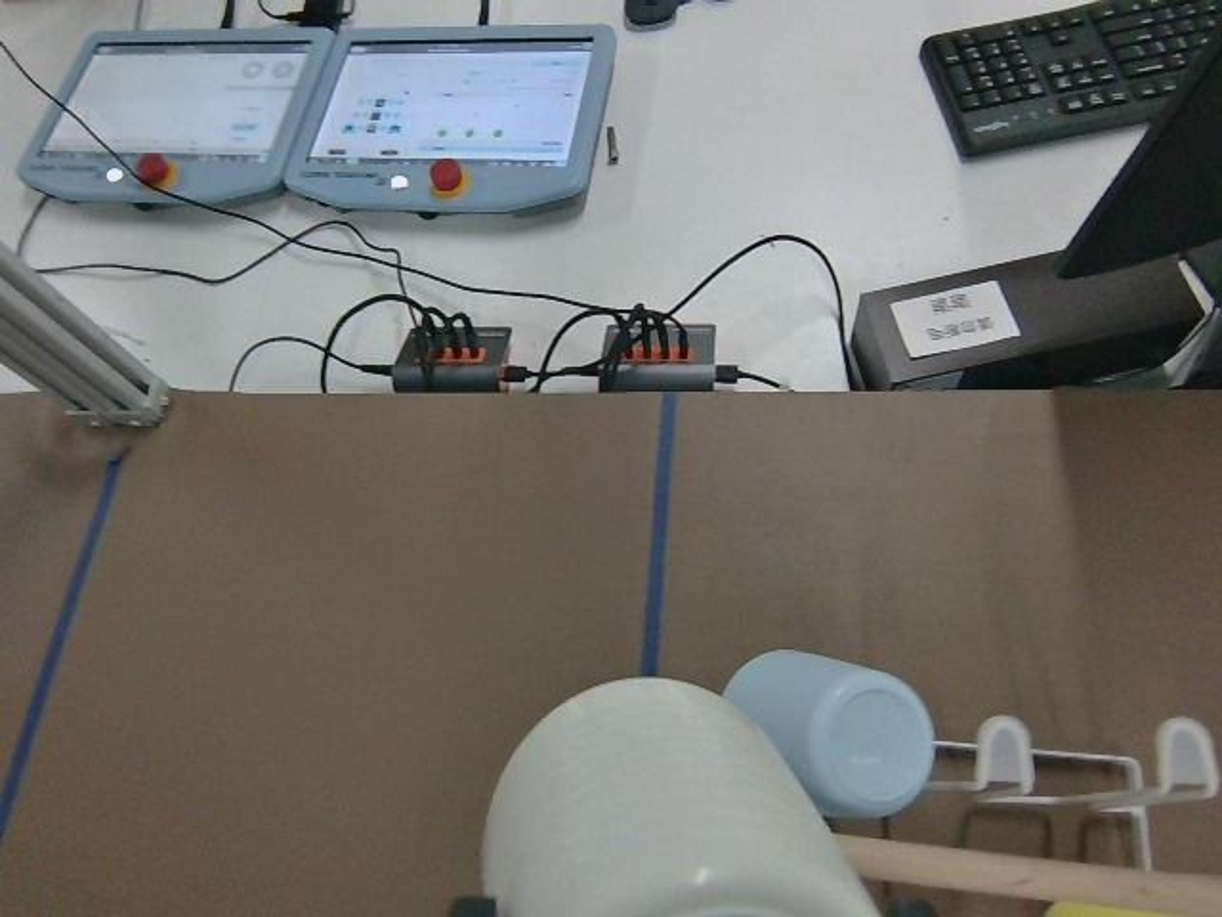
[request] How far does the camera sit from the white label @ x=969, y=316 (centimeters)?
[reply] 64.9 centimeters
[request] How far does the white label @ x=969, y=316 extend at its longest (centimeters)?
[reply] 8.1 centimeters
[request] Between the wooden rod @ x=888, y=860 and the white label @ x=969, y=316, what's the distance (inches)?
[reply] 17.3 inches
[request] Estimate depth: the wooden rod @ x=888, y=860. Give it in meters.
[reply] 0.325 meters
